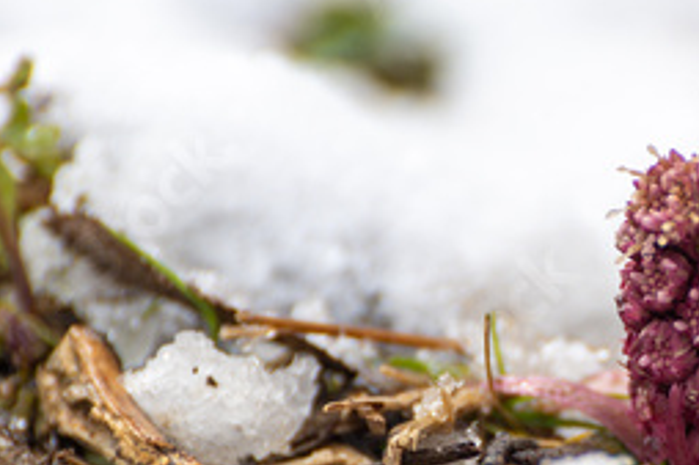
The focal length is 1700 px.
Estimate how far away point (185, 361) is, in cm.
32.7
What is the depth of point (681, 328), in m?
0.29
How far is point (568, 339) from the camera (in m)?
0.36
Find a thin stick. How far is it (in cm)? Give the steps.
Position in the image: (350, 331)
Edges: (238, 317), (460, 345)
Apparent size = sqrt((460 - 238)^2 + (345 - 317)^2) = 224 px
Real size ≈ 4.5 cm
Distance from the camera = focal length * real size / apparent size = 1700 * 4.5 / 224 = 34.2 cm
